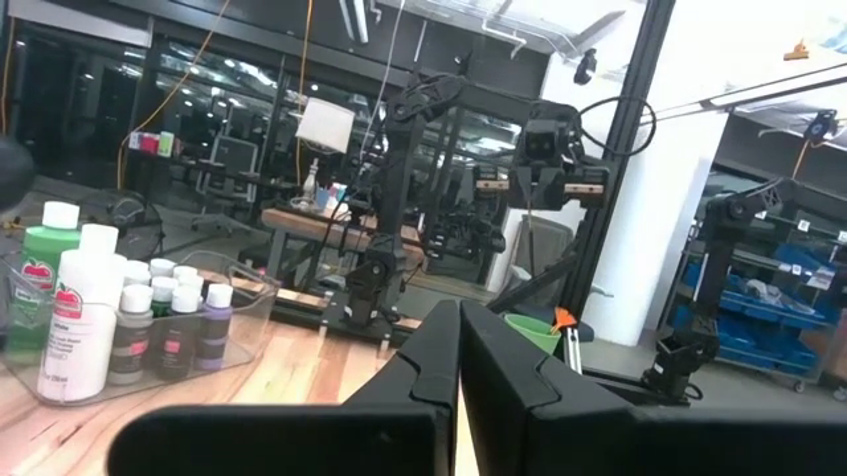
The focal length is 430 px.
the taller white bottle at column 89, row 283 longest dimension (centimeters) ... 16.4
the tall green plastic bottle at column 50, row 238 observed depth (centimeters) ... 41.3
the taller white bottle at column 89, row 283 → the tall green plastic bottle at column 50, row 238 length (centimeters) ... 8.7
